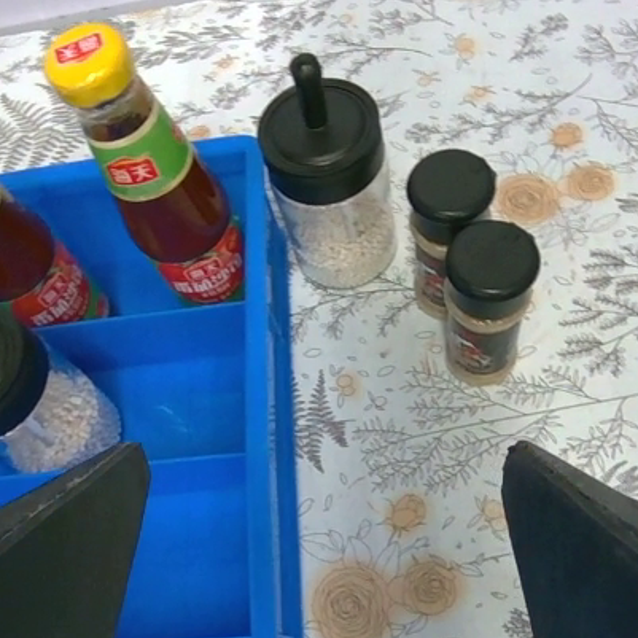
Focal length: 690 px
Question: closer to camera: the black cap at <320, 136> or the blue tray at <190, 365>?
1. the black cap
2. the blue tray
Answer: 1.

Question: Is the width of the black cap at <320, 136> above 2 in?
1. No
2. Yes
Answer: 2.

